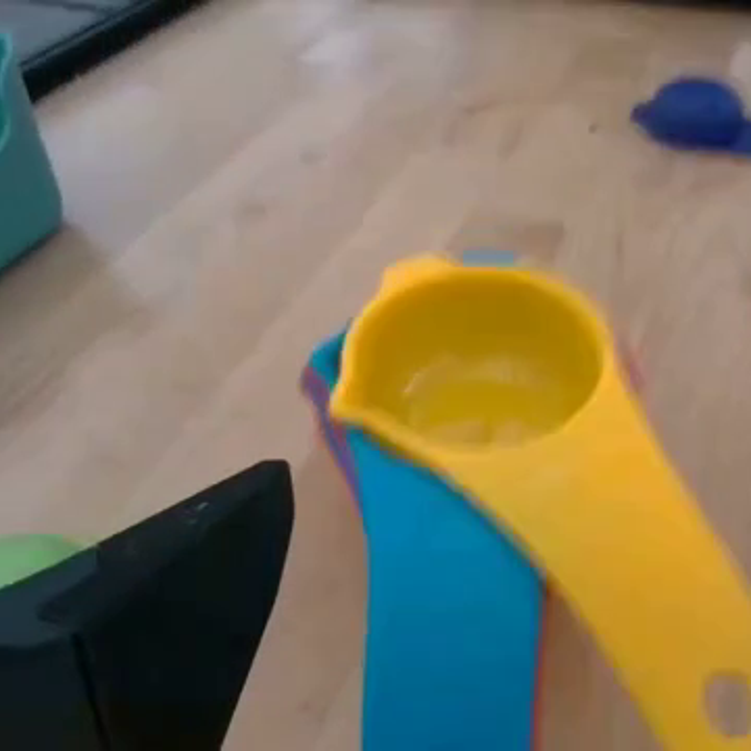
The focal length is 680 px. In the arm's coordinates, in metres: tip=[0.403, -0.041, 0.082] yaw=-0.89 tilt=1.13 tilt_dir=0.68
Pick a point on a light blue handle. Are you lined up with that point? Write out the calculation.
Light blue handle: at (445, 606)
Where the gripper would land, going straight down: (521, 586)
Gap right in the picture ~ -0.015 m
Gap up in the picture ~ -0.004 m
Picture right, in the arm's axes = (cos(yaw), sin(yaw)) = (cos(-0.89), sin(-0.89)) = (0.629, -0.777)
Picture up, in the arm's axes = (-sin(yaw), cos(yaw)) = (0.777, 0.629)
Move = gap right * picture right + gap up * picture up = -0.015 * (0.629, -0.777) + (-0.004) * (0.777, 0.629) = (-0.013, 0.009) m
Target = tip + move = (0.403, -0.041) + (-0.013, 0.009) = (0.390, -0.032) m
Length of the move = sqrt((-0.013)**2 + 0.009**2) = 0.016 m
Lined up (within 0.02 m)? 0.016 < 0.02, so yes
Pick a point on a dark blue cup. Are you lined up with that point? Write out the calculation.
Dark blue cup: at (712, 115)
Where the gripper would land, going straight down: (521, 586)
Gap right in the picture ~ 0.111 m
Gap up in the picture ~ 0.265 m
Picture right, in the arm's axes = (cos(yaw), sin(yaw)) = (cos(-0.89), sin(-0.89)) = (0.629, -0.777)
Picture up, in the arm's axes = (-sin(yaw), cos(yaw)) = (0.777, 0.629)
Move = gap right * picture right + gap up * picture up = 0.111 * (0.629, -0.777) + 0.265 * (0.777, 0.629) = (0.276, 0.080) m
Target = tip + move = (0.403, -0.041) + (0.276, 0.080) = (0.679, 0.039) m
Length of the move = sqrt(0.276**2 + 0.080**2) = 0.287 m
Lined up (within 0.02 m)? 0.287 >= 0.02, so no
